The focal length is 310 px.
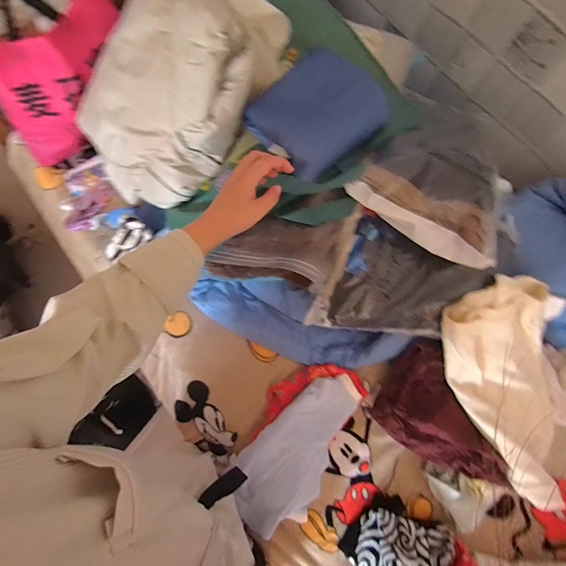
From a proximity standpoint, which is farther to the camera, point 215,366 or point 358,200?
point 215,366

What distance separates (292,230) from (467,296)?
32.3 cm

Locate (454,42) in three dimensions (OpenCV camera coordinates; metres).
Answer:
(0.399, -0.559, 0.730)

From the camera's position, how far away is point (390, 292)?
0.550 metres

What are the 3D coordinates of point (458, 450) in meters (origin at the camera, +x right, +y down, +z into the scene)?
(0.319, 0.303, 0.569)

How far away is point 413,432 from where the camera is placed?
0.590 metres

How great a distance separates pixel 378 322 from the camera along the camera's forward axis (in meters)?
0.577

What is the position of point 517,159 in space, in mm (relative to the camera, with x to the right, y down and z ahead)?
(570, -300, 764)

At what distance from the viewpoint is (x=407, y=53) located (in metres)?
0.685

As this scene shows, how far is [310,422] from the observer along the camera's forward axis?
61.5 centimetres

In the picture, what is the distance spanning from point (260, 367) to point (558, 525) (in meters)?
0.654

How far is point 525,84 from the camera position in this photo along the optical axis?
679 mm

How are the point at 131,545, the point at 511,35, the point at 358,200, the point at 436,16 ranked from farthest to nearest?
the point at 436,16 → the point at 511,35 → the point at 358,200 → the point at 131,545

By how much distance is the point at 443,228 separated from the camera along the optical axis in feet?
1.616

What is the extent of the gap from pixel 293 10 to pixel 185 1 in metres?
0.253

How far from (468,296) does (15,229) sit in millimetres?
1533

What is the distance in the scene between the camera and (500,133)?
76.0 centimetres

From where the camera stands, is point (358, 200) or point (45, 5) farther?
point (45, 5)

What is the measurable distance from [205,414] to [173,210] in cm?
42.5

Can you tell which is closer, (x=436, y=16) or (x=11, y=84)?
(x=11, y=84)

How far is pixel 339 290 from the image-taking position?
562 millimetres

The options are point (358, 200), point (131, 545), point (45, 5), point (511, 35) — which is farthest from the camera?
point (511, 35)

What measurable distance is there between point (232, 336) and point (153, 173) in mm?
359
